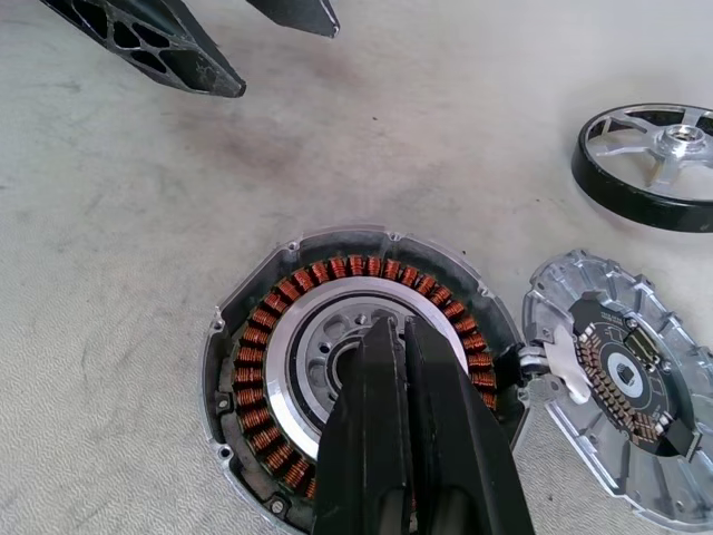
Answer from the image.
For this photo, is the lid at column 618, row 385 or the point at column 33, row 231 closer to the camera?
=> The lid at column 618, row 385
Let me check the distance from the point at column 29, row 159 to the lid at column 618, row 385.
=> 243 mm
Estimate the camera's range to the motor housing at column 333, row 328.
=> 131 mm
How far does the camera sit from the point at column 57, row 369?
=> 141 mm
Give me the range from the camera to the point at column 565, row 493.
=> 136 mm
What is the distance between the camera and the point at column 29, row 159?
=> 184 mm
